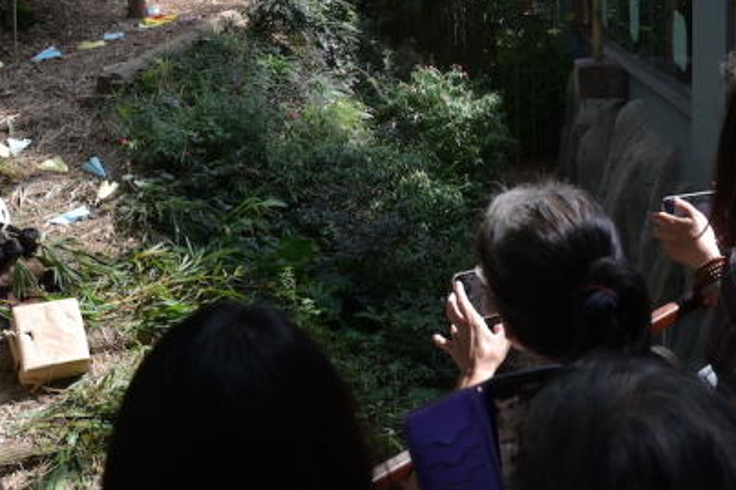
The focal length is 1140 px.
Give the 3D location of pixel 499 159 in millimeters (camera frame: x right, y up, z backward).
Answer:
(1065, 686, -9222)

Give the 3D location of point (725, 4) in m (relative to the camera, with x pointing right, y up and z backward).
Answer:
(2.02, 1.35, -6.18)

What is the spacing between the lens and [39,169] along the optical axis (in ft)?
24.6

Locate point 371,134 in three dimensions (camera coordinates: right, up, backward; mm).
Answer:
(33, 840, -8728)

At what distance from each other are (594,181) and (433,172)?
1395 millimetres

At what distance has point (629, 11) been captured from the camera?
9.17 m

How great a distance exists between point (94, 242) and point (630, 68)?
4.53 meters

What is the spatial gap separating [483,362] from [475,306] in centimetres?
14

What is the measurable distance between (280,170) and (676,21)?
9.36ft

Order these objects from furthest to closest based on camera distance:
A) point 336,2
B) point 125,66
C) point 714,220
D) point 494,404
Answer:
point 336,2 → point 125,66 → point 714,220 → point 494,404

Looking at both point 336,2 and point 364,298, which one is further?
point 336,2

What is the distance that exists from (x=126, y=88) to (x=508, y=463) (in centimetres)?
749

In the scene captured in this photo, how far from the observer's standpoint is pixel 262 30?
9.85m

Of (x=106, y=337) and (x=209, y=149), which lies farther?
(x=209, y=149)

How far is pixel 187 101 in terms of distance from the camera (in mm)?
8359

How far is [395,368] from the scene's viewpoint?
19.0 feet

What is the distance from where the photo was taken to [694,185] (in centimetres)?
719

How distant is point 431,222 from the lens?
7310 mm

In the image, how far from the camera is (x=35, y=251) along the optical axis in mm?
6226

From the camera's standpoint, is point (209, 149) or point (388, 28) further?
point (388, 28)

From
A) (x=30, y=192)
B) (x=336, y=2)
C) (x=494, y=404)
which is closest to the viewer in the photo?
(x=494, y=404)

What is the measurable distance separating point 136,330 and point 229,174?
1874 millimetres

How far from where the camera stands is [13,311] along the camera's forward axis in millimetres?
5661
